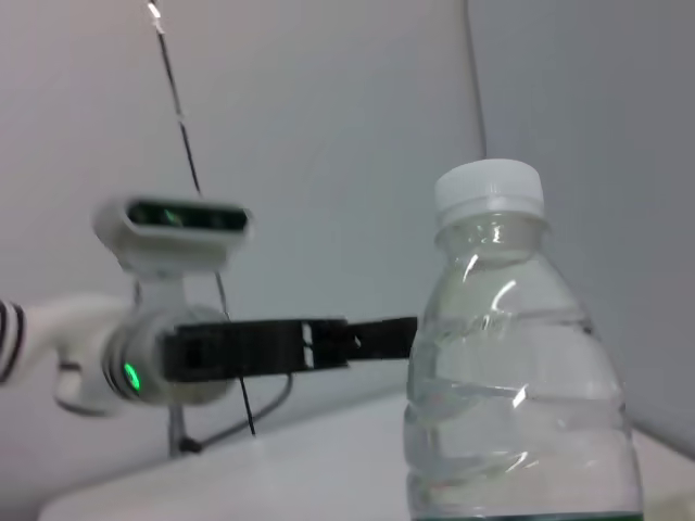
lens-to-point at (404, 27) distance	79.0 centimetres
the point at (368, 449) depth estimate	70.9 centimetres
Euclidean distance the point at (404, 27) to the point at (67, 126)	39.8 centimetres
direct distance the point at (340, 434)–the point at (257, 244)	24.3 centimetres
